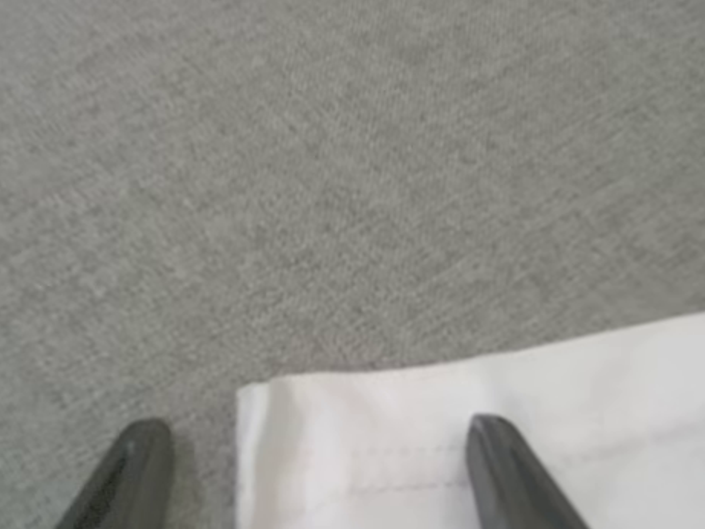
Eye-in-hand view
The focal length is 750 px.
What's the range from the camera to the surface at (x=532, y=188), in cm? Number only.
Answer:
13.6
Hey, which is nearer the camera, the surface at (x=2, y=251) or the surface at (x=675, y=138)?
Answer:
surface at (x=2, y=251)
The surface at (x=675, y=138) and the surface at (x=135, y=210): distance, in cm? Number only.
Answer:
10.0
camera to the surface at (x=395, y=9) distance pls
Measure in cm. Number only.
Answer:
15.7
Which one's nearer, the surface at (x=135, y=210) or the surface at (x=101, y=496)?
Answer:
surface at (x=101, y=496)
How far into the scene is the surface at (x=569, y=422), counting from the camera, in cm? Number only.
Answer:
10.9
